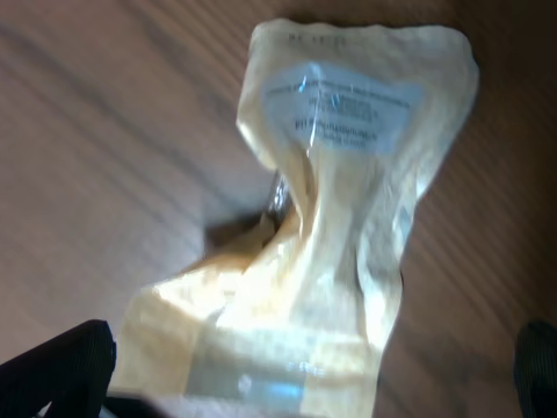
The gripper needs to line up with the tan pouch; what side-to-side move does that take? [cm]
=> Left 1.8 cm.
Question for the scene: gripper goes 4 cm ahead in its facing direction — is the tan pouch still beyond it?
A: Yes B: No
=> A
